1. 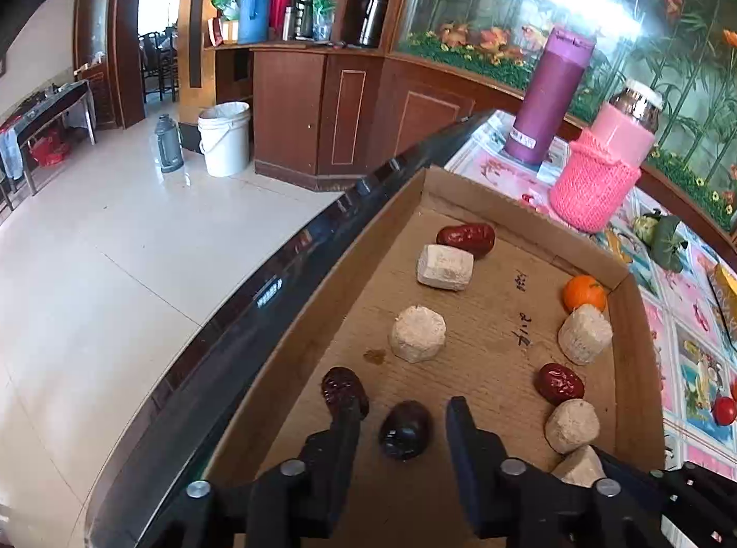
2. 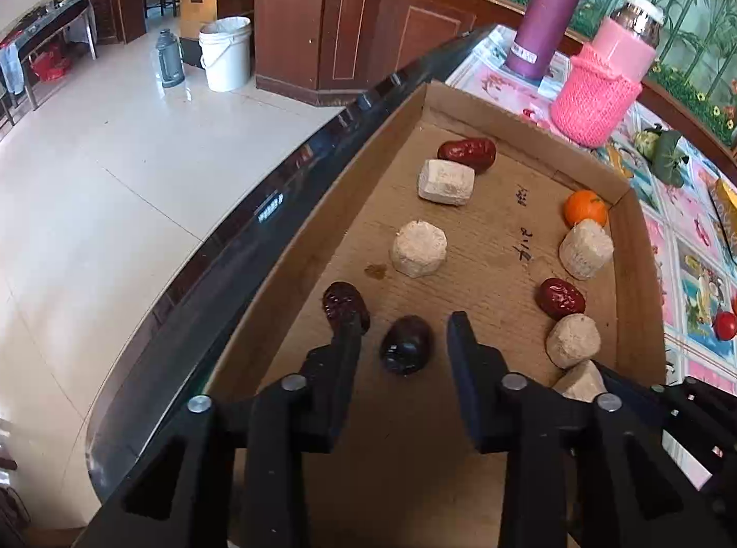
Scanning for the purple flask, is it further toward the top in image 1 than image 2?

no

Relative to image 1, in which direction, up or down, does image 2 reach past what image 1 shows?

down

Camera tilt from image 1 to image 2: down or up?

down

